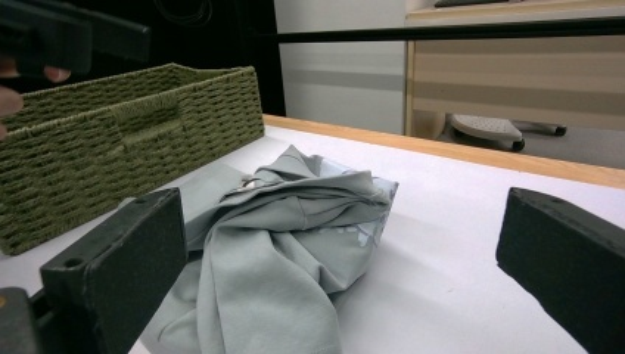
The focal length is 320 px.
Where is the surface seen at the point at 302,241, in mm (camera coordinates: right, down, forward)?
(-6, 45, 224)

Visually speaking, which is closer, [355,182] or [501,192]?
[355,182]

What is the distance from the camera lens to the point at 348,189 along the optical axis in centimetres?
23.1

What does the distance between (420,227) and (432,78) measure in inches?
50.77

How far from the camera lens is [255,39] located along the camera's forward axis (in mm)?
1517

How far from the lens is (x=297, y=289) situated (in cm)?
18.8

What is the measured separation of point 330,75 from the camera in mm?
1705

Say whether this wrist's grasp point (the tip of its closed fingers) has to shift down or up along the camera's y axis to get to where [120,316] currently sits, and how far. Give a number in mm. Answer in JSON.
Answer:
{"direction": "down", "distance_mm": 22}

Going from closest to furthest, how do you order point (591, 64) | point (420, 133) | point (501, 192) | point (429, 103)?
point (501, 192) < point (591, 64) < point (429, 103) < point (420, 133)

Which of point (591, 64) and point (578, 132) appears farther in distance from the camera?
point (578, 132)

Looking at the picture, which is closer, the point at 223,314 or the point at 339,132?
the point at 223,314

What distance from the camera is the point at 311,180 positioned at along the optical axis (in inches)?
8.79

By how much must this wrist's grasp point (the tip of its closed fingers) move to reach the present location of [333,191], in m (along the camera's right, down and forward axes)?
(0.007, 0.004, 0.119)

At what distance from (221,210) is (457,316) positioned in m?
0.179

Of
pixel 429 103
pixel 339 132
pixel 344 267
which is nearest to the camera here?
pixel 344 267

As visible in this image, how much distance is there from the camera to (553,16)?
102.9cm

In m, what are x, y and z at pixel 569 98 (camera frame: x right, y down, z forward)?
(0.914, -0.278, 1.127)

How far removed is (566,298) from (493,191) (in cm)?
32.2

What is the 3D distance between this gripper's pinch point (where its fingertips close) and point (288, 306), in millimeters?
103

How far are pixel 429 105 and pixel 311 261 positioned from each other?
1449mm

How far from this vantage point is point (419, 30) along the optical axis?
1050 millimetres

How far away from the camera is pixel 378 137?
56.7 cm

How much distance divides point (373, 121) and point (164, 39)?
106.7cm

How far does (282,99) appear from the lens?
1.821 meters

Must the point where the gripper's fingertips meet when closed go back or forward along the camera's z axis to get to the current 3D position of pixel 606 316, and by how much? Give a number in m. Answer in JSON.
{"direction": "back", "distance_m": 0.058}

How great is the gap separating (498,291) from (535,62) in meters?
1.238

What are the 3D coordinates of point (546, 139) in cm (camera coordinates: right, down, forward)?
(130.3, -20.7, 176.8)
